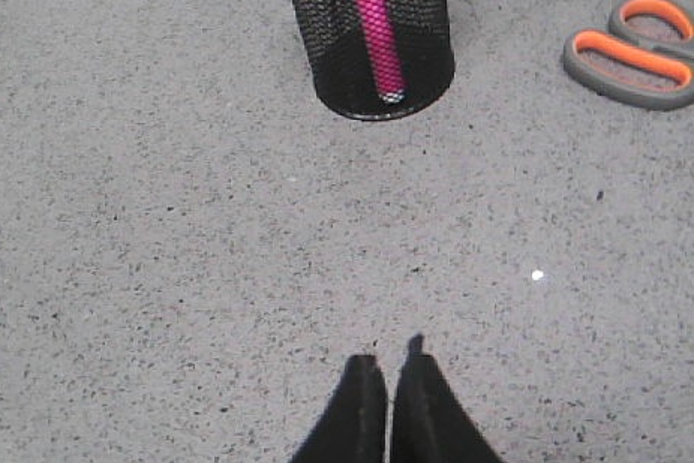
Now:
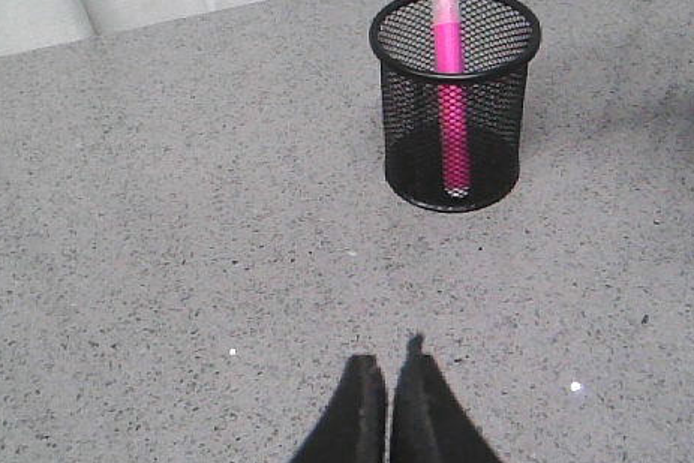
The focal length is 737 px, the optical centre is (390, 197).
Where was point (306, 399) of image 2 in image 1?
[265, 335]
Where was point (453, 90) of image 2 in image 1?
out of view
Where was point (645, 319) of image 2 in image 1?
[600, 195]
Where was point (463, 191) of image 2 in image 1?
[398, 94]
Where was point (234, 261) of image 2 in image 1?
[169, 208]
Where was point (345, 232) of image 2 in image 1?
[282, 159]
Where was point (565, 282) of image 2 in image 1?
[515, 171]
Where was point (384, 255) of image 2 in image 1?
[326, 176]
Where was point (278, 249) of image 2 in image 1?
[213, 188]
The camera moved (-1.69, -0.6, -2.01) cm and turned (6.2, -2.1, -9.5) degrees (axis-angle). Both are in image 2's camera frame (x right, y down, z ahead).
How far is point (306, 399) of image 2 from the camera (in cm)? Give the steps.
Match in image 1: (265, 335)
Lens distortion: small
With the camera's turn undone = (265, 335) rotated by (-6.2, 2.1, 9.5) degrees = (262, 397)
Shift in x = 262 - 306 = -44 px
Pixels from centre = 262 - 390 = -128 px
Depth = (focal length · move right - pixels from centre · move ahead) / shift = (737 · (-1.69) - (-128) · (-2.01)) / (-44) = (-1245.53 - 257.28) / (-44) = -1502.81 / (-44) = 34.2 cm
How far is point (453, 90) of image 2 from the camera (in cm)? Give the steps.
Match in image 1: out of view, so can't triangulate
Depth by eye ≈ 35.9 cm
